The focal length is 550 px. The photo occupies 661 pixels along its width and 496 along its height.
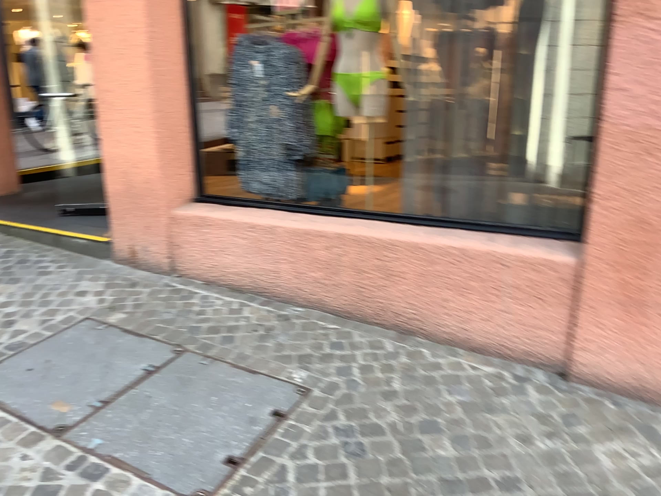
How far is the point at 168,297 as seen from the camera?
323 cm

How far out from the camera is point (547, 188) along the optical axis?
2742mm

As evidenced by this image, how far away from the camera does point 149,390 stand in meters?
2.36

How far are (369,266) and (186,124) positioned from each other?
1.51 metres

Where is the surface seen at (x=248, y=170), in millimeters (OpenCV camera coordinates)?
(-523, -527, 3715)

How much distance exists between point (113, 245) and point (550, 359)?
113 inches

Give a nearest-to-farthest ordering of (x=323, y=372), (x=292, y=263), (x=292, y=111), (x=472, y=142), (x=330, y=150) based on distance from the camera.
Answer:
(x=323, y=372) < (x=472, y=142) < (x=292, y=263) < (x=292, y=111) < (x=330, y=150)

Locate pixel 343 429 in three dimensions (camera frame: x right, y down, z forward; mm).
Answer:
(71, 697, 2115)

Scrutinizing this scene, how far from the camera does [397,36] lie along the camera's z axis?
3.01 m

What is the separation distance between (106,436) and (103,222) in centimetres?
252

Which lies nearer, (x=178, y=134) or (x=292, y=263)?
(x=292, y=263)

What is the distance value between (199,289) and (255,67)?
1.48m

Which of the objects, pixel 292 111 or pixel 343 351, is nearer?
pixel 343 351

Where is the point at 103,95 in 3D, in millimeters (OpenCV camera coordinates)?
(-1377, -948, 3404)

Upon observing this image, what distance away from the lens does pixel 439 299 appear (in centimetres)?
271

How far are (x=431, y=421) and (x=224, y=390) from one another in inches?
34.7

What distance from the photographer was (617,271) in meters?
2.23

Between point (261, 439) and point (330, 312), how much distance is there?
3.52 feet

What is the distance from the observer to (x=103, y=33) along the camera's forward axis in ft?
10.8

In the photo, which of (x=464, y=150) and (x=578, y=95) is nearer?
(x=578, y=95)

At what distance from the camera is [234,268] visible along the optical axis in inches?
130

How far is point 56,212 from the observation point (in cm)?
454

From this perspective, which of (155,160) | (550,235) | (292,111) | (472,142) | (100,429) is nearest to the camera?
(100,429)
